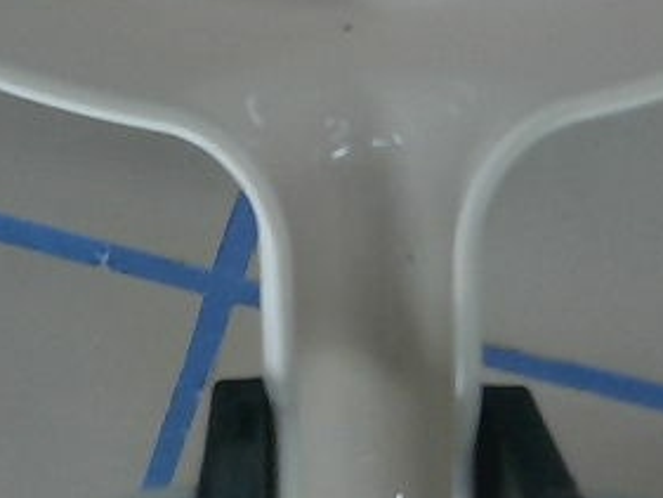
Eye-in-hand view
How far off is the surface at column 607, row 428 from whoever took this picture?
~0.37m

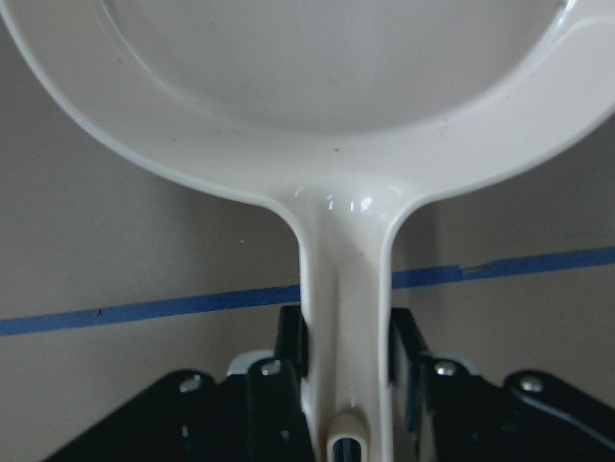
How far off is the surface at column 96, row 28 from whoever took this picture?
~0.17m

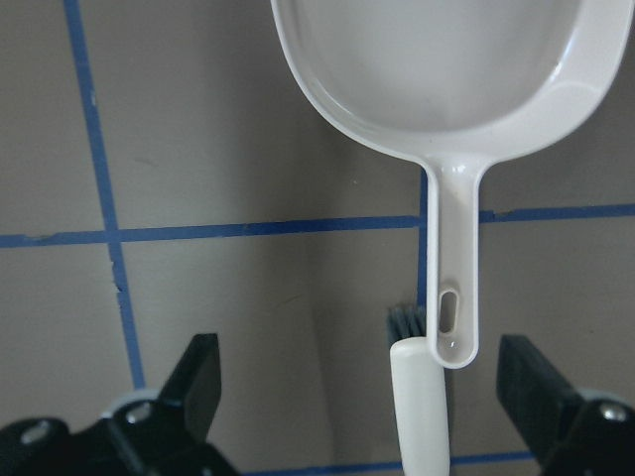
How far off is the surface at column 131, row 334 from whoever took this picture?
~0.36m

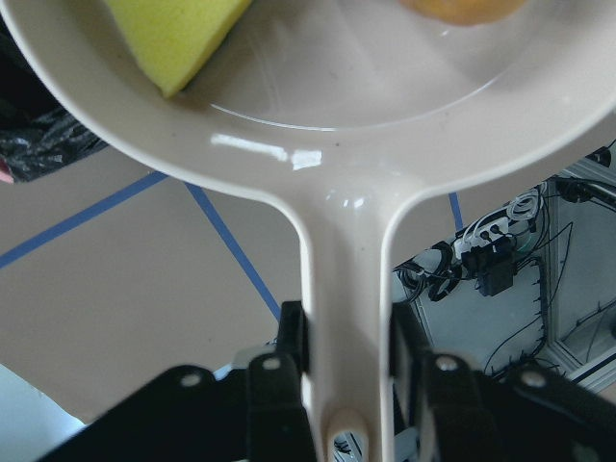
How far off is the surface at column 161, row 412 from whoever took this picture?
~0.09m

